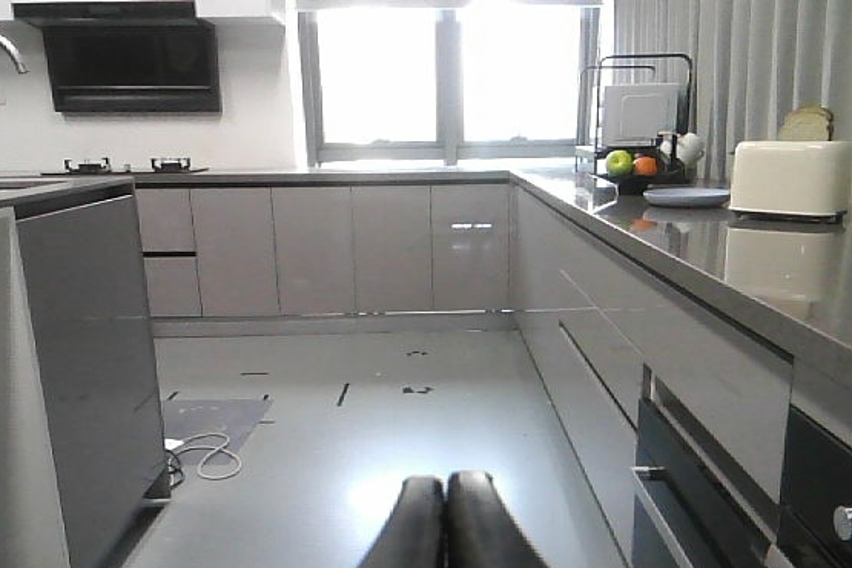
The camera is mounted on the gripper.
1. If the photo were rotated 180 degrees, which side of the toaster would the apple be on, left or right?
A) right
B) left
A)
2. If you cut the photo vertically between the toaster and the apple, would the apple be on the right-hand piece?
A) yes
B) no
B)
